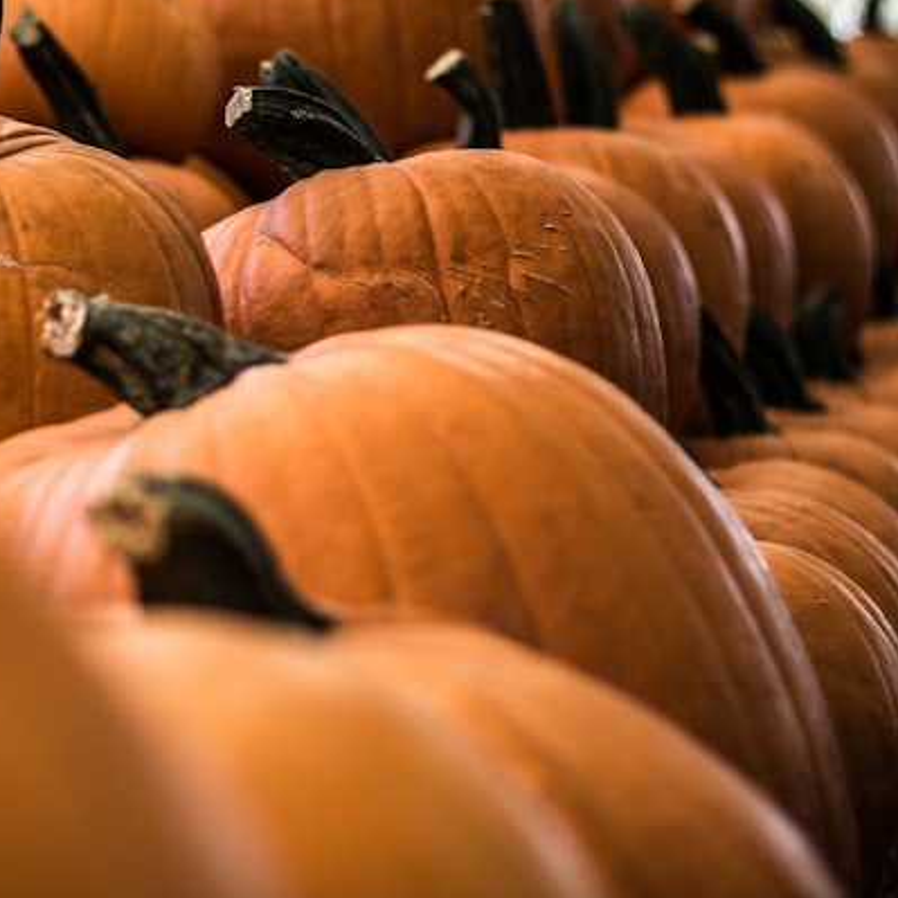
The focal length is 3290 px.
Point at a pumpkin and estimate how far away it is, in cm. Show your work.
Location: (442, 509)
Endpoints: (50, 347), (806, 658)
Apparent size = sqrt((806 - 50)^2 + (658 - 347)^2) = 817 px
True size: about 26.6 cm
Depth = focal length * true size / apparent size = 3290 * 26.6 / 817 = 107.1 cm
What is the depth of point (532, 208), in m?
1.44
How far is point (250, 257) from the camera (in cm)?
143.3
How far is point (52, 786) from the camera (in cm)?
73.6
